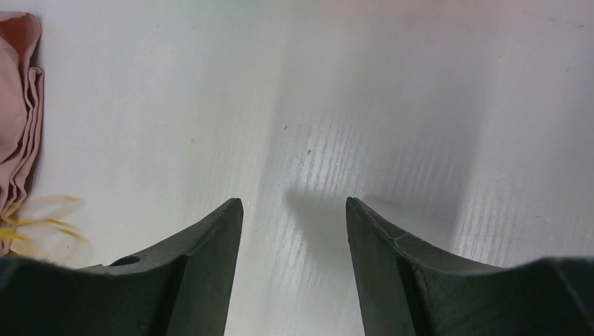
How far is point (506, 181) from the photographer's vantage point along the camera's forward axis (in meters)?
0.13

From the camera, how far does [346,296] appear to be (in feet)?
0.54

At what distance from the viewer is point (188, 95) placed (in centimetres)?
20.8

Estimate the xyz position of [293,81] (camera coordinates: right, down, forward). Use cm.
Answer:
(-0.1, -5.1, 17.6)

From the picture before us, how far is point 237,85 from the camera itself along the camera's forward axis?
0.19 m

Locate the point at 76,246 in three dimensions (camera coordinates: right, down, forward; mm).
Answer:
(-188, 66, 258)

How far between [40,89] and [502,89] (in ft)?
1.17

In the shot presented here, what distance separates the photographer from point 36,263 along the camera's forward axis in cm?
3.7

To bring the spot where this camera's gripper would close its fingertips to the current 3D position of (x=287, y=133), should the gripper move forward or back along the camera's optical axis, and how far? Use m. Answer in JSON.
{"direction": "forward", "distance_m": 0.028}

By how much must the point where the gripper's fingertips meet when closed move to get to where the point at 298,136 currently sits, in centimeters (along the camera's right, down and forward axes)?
(0.3, -3.5, 2.5)

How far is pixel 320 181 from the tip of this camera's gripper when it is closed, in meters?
0.03

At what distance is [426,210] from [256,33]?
14.1 centimetres

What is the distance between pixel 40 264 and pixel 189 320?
0.159ft

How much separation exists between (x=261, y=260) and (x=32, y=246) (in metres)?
0.25

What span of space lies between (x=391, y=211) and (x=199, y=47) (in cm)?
16.2

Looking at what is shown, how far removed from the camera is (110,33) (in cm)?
24.1

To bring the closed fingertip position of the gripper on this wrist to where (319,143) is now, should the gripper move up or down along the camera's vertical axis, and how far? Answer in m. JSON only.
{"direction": "up", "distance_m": 0.031}

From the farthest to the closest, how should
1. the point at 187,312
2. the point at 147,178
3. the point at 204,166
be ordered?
1. the point at 147,178
2. the point at 204,166
3. the point at 187,312

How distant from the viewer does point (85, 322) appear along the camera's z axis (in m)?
0.04

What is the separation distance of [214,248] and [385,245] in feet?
0.18

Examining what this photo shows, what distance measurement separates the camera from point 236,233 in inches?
5.24

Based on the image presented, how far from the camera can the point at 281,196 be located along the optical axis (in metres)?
0.18

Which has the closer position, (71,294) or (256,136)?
(71,294)

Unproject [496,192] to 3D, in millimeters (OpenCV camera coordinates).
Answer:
(91, 10, 135)

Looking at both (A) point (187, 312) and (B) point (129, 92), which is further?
(B) point (129, 92)

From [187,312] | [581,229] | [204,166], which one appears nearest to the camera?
[187,312]

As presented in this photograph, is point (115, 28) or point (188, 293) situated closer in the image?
point (188, 293)
